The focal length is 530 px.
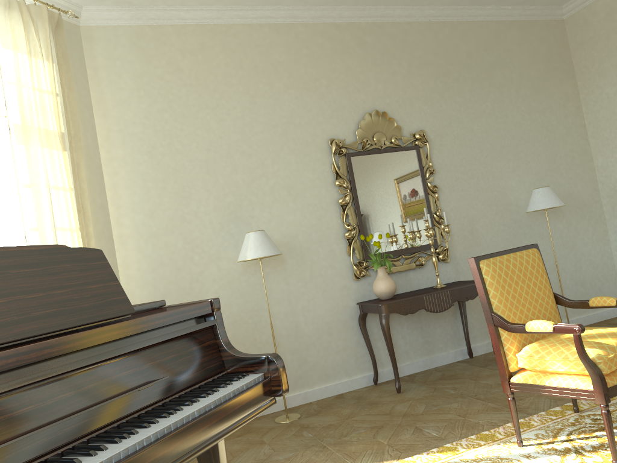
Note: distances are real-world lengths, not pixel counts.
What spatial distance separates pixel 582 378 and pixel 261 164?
312cm

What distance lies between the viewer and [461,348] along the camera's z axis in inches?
210

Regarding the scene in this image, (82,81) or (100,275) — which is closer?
(100,275)

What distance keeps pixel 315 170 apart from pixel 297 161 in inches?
7.7

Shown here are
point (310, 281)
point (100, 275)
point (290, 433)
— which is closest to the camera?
point (100, 275)

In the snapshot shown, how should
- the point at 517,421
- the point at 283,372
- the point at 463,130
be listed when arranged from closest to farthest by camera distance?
the point at 283,372, the point at 517,421, the point at 463,130

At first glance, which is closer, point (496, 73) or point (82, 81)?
point (82, 81)

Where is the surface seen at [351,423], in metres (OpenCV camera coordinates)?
(0.32, 1.42, 3.94)

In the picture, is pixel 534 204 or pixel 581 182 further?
pixel 581 182

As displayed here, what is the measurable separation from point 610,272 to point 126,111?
17.8 feet

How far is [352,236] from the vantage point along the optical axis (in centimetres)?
499

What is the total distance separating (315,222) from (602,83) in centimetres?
369

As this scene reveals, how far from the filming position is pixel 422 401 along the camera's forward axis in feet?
13.7

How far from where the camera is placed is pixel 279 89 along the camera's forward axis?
4.98 m

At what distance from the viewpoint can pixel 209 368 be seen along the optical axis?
2036mm

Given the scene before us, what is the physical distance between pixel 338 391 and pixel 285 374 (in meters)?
2.95

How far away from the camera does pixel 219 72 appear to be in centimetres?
480

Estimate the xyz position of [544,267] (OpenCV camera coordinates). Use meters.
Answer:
(1.49, 0.23, 3.37)

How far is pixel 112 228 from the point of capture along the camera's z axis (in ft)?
14.3

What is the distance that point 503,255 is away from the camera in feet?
10.5

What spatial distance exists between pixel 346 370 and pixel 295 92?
2.63 meters

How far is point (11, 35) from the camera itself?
3.66 metres

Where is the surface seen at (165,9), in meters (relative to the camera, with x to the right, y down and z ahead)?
(-1.23, -1.92, 4.61)
